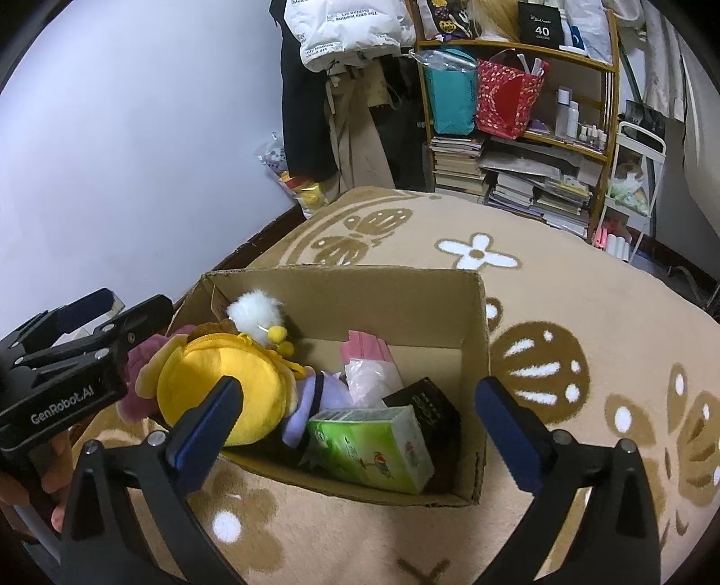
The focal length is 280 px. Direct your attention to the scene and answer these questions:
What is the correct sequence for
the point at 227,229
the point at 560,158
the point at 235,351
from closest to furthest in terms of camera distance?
the point at 235,351 → the point at 560,158 → the point at 227,229

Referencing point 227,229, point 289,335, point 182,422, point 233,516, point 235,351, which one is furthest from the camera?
point 227,229

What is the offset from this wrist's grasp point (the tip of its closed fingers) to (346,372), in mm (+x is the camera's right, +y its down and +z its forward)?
(-12, 26, 98)

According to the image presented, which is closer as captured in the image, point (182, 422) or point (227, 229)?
point (182, 422)

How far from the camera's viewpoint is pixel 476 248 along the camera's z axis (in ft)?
1.147

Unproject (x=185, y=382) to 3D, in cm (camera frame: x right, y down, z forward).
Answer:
(-10.1, 4.9, 13.3)

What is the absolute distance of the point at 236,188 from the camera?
100.9 centimetres

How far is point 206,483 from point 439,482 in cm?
22.4

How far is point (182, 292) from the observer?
1005 millimetres

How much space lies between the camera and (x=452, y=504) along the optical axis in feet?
0.309

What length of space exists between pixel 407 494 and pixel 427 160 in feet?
3.629

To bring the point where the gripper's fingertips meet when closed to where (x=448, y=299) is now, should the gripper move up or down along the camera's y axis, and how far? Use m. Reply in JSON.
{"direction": "up", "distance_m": 0.036}

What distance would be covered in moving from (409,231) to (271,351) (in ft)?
0.970

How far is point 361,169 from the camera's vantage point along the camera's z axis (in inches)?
40.62

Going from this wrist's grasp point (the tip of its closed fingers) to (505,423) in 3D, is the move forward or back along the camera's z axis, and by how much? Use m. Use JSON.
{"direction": "back", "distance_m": 0.052}

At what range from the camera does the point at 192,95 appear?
2.195ft

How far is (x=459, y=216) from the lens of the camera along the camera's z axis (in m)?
0.411

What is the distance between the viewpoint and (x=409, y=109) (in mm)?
924

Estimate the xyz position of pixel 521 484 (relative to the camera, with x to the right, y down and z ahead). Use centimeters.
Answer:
(5.0, 5.8, 6.1)

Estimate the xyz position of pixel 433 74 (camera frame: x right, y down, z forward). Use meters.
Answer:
(0.236, -0.711, 0.645)

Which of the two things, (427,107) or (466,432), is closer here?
(466,432)

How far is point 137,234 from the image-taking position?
0.760 metres

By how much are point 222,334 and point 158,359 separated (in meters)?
0.047

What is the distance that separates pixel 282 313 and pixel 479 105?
87.1 centimetres

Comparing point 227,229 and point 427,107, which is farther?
point 227,229

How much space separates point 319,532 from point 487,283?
312 millimetres

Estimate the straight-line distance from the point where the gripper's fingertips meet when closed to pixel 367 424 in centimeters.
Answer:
3.4
